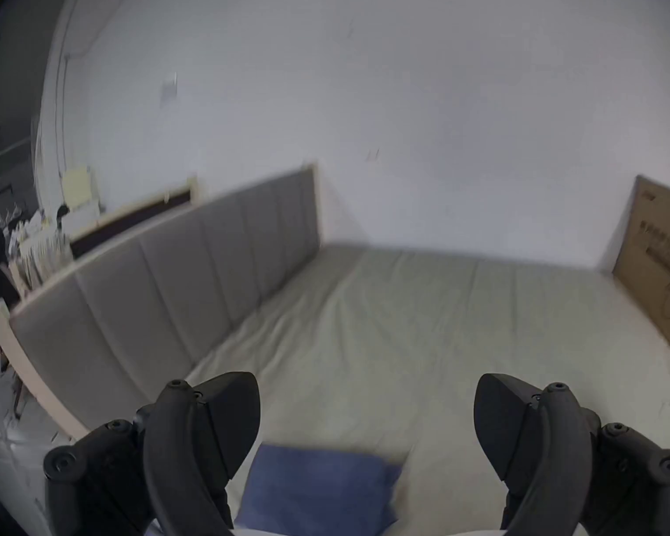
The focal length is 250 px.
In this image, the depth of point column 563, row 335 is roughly 484 millimeters.
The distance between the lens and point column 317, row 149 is 1040 millimeters.
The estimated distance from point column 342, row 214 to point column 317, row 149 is 320 millimeters.
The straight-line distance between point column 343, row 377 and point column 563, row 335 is 627 millimeters.
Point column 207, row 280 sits 584 millimeters from the camera.
